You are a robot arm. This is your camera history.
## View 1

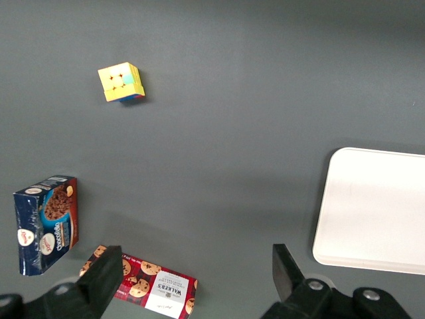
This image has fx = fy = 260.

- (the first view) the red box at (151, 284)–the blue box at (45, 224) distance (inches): 9
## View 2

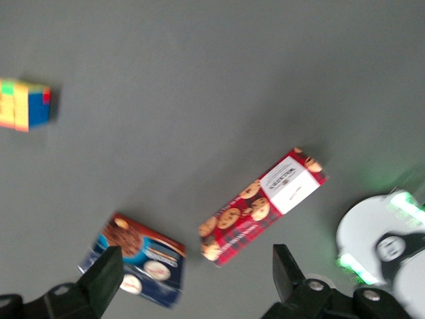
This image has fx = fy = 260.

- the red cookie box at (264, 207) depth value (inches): 16
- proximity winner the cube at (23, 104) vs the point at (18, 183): cube at (23, 104)
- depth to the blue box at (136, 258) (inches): 17
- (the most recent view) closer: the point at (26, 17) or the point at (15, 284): point at (26, 17)
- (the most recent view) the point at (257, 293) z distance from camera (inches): 23
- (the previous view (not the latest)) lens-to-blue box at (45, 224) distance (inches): 19
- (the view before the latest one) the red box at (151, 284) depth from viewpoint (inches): 21
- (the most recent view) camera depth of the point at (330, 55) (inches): 17
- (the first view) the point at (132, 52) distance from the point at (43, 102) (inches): 8
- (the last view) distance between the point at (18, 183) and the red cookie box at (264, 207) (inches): 17
